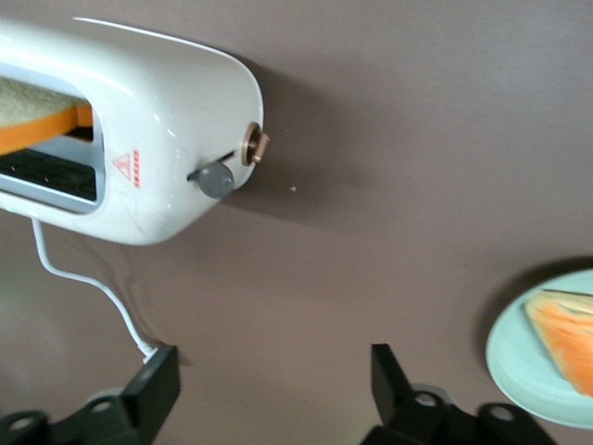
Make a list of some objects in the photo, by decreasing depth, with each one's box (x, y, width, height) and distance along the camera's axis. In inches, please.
- light green plate: [486, 270, 107, 159]; 15.2 in
- toy bread slice: [525, 290, 68, 107]; 13.1 in
- white toaster: [0, 18, 269, 227]; 8.4 in
- toy bread slice: [0, 77, 93, 79]; 8.3 in

